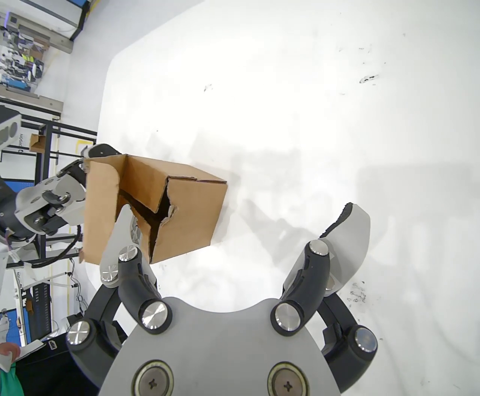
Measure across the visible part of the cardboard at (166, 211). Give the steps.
Physical size ≈ 12.3 cm
Opposite edges: (85, 208), (219, 213)
Apparent size = √((219 − 85)² + (213 − 208)²) = 134 px
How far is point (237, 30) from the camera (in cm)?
19.8
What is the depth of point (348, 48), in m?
0.131
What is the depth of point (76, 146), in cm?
249.6
